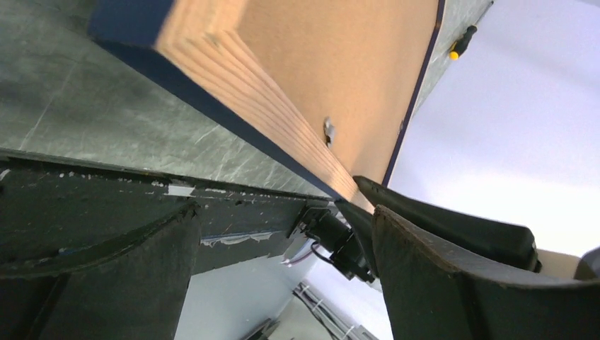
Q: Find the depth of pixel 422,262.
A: around 8.8cm
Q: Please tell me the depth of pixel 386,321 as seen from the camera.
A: around 80.1cm
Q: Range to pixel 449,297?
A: around 7.2cm
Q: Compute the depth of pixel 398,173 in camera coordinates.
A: around 83.5cm
